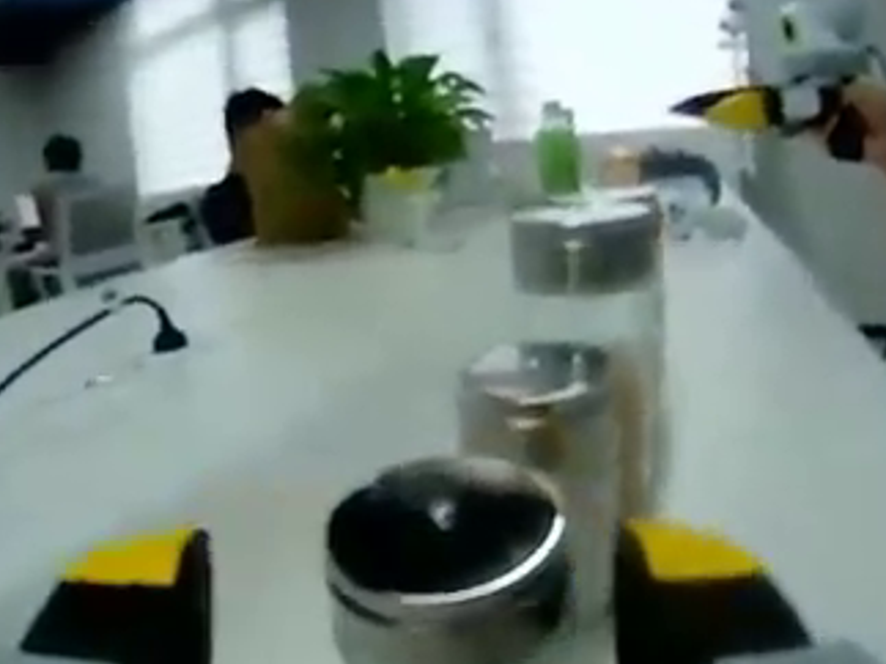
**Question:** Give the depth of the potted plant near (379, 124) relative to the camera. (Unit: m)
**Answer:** The camera is 1.001 meters from the potted plant near (379, 124).

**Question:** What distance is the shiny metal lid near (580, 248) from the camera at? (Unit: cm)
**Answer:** Depth: 19.2 centimeters.

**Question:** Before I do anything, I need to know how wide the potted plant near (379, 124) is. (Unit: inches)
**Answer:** Maybe 11.8 inches.

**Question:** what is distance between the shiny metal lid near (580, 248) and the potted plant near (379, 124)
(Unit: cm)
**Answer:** Roughly 86.0 centimeters.

